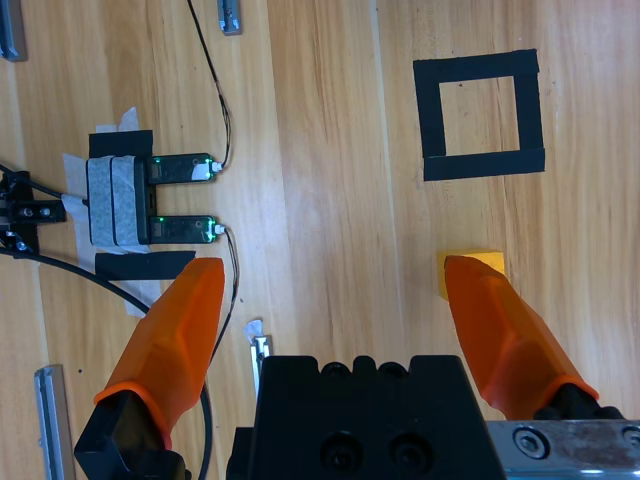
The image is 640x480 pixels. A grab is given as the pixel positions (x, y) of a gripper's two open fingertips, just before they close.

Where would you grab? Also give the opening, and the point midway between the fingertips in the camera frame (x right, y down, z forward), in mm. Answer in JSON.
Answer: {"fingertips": [[159, 147], [164, 253]], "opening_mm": 90, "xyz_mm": [-135, -41, 334]}

